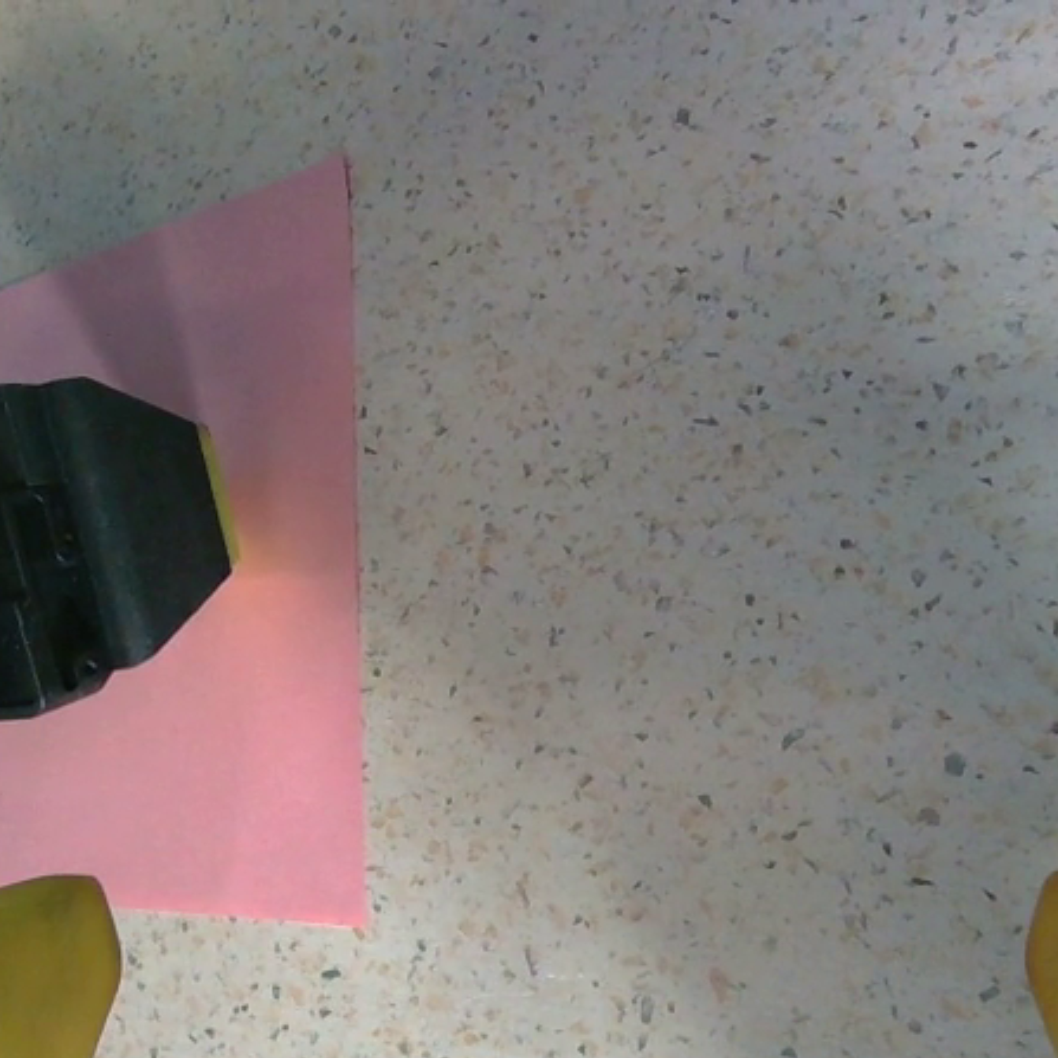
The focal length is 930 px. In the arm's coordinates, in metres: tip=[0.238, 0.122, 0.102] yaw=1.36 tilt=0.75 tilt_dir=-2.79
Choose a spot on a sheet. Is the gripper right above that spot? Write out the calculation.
Sheet: pixel (209, 734)
Where the gripper would land: (786, 827)
Error right in the image ≈ -0.151 m
Error up in the image ≈ 0.017 m
Image right, in the arm's axes = (cos(yaw), sin(yaw)) = (cos(1.36), sin(1.36)) = (0.209, 0.978)
Image up, in the arm's axes = (-sin(yaw), cos(yaw)) = (-0.978, 0.209)
Move = error right * image right + error up * image up = -0.151 * (0.209, 0.978) + 0.017 * (-0.978, 0.209) = (-0.048, -0.144) m
Target = tip + move = (0.238, 0.122) + (-0.048, -0.144) = (0.190, -0.022) m
Distance to move = sqrt((-0.048)^2 + (-0.144)^2) = 0.152 m
Lined up (within 0.02 m)? 0.152 >= 0.02, so no
